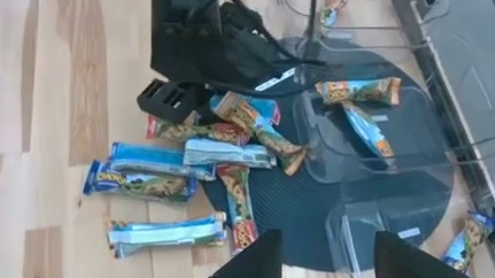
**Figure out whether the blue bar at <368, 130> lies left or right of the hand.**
right

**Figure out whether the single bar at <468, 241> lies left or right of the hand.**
right

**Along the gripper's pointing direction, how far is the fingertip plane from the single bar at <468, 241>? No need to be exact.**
about 13 in

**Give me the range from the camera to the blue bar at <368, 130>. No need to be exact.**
about 21 in

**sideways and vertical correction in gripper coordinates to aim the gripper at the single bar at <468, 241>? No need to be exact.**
right: 9 in / down: 8 in

